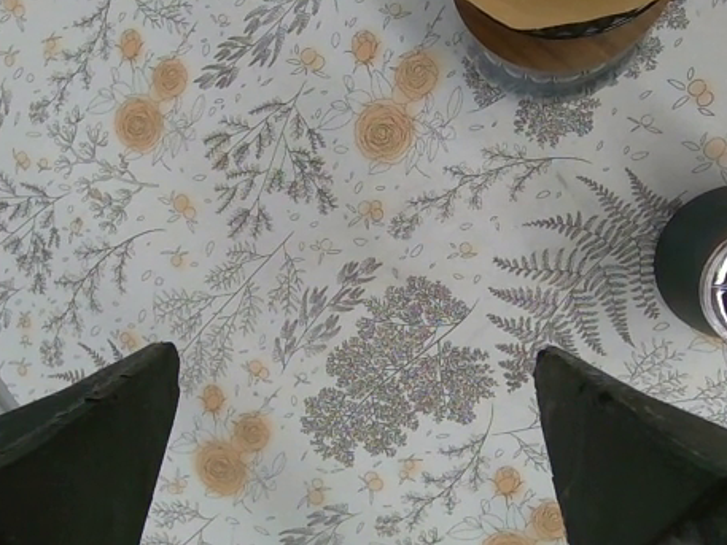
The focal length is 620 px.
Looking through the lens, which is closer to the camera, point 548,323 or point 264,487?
point 548,323

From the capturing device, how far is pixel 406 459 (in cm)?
43.6

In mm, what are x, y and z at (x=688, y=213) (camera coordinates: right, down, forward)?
(185, -33, 352)

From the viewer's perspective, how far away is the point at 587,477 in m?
0.112

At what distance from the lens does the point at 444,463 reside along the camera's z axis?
0.429m

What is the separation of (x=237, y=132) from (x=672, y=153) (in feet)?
0.917

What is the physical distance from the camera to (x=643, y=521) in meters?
0.090

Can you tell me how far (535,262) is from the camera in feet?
1.297

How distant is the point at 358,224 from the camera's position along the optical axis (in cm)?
42.0

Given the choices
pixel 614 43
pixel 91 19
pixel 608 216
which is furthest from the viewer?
pixel 91 19

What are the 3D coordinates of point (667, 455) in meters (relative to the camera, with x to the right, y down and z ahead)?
(0.041, 0.025, 0.083)

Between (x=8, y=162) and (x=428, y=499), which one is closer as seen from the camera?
(x=428, y=499)

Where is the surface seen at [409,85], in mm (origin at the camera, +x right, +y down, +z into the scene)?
(30, -121, 399)

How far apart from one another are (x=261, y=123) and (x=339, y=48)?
0.239 feet

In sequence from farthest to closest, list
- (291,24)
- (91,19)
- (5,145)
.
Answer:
(5,145) → (91,19) → (291,24)

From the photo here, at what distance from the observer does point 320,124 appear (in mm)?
416

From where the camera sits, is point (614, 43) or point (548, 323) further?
point (548, 323)

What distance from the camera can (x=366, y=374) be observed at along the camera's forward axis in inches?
17.07

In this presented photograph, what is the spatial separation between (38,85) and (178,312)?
0.665 feet

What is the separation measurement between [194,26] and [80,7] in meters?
0.094

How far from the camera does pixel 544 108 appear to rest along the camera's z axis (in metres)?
0.381

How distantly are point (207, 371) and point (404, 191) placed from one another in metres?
0.200

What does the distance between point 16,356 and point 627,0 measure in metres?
0.507
